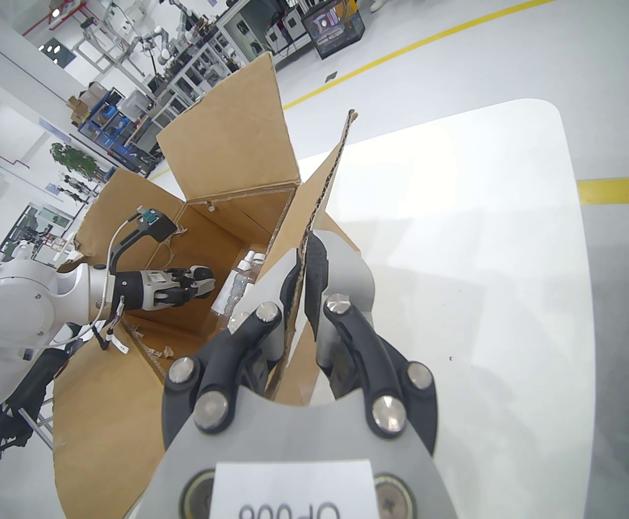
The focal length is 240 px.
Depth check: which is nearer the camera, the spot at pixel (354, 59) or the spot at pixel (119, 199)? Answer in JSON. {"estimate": "spot at pixel (119, 199)"}
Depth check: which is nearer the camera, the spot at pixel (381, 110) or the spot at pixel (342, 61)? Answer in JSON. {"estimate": "spot at pixel (381, 110)"}
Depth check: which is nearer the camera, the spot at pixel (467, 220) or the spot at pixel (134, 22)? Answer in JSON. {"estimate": "spot at pixel (467, 220)"}
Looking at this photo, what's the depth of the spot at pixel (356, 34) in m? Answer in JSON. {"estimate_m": 2.17}
